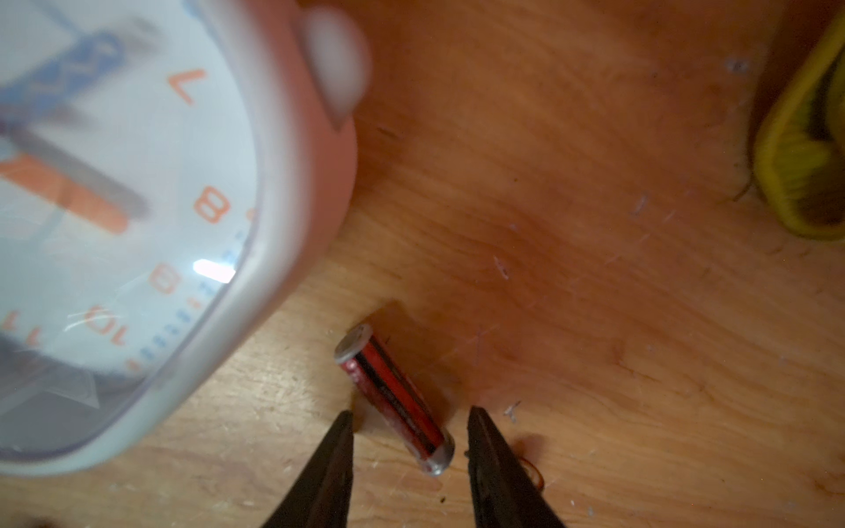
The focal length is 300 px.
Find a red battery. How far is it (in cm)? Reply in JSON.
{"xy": [396, 397], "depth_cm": 8.7}
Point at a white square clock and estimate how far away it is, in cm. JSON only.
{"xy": [113, 205], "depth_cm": 4.7}
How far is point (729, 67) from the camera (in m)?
0.085
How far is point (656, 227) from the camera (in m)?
0.093
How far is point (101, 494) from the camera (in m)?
0.096
